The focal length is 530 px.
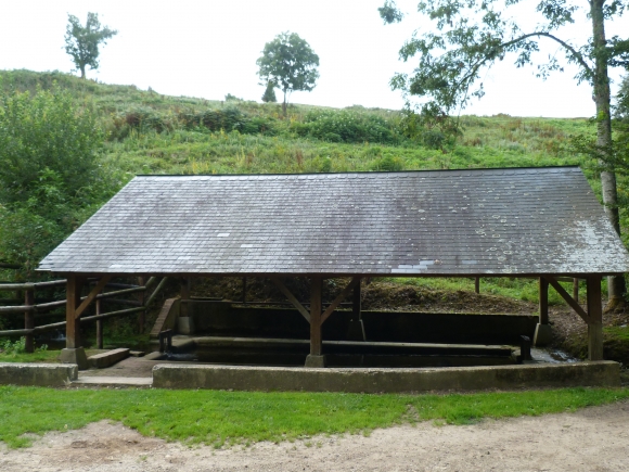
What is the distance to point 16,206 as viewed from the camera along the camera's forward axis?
13517 millimetres

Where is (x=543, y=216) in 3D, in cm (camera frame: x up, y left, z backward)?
(32, -379, -867)

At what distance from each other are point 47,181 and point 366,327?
8.96 m

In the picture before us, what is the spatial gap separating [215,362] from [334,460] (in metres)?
5.77

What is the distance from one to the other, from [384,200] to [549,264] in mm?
3281

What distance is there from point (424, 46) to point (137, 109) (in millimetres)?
17657

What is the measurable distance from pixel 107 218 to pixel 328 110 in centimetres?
2504

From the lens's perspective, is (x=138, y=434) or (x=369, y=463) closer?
(x=369, y=463)

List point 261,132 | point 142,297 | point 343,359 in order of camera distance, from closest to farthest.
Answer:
point 343,359 → point 142,297 → point 261,132

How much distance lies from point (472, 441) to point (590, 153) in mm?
7164

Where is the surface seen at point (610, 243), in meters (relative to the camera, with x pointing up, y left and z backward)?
(-0.11, -4.38, -7.73)

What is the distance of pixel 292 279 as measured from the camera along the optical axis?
14.1 metres

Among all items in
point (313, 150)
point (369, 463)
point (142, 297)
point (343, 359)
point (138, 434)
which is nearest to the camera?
point (369, 463)

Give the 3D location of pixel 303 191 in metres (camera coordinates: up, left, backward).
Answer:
(0.86, 0.22, -10.43)

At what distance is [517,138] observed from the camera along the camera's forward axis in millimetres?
26239

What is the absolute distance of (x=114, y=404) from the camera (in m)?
6.85

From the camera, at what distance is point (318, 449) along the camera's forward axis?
5.35 m

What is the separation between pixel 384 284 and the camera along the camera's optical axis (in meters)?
14.7

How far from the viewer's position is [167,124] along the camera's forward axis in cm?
2548

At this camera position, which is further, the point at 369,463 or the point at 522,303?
the point at 522,303

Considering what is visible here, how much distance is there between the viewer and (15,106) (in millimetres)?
14547

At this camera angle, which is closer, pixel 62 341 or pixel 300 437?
pixel 300 437

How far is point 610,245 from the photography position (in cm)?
770
